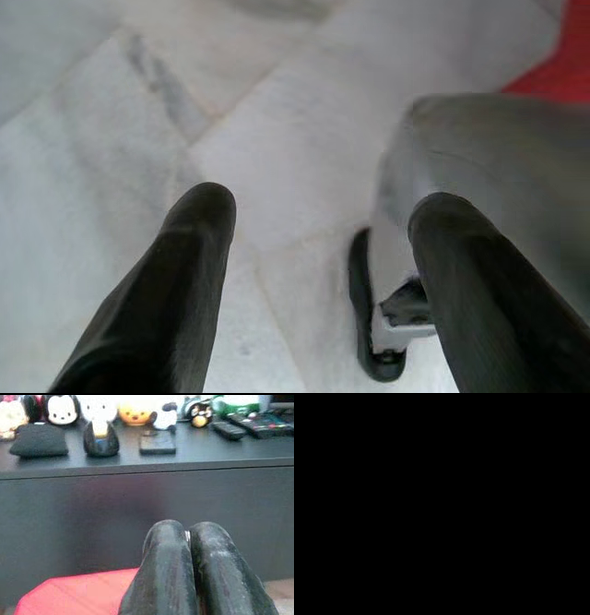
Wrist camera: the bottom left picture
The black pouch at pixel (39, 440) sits 22.4 inches from the camera.
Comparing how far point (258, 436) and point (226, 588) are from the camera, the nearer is point (226, 588).
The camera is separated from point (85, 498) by 21.5 inches.
